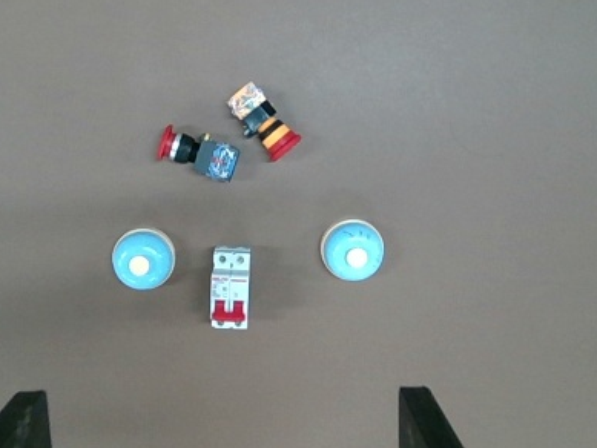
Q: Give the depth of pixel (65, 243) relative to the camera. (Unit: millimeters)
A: approx. 610 mm
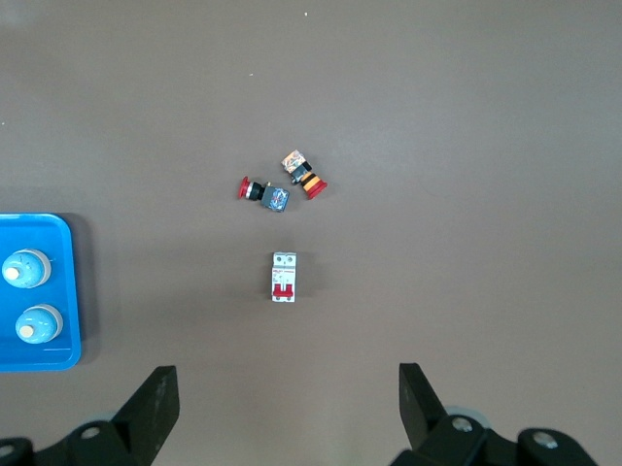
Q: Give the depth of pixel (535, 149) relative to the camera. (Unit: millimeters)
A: approx. 628 mm
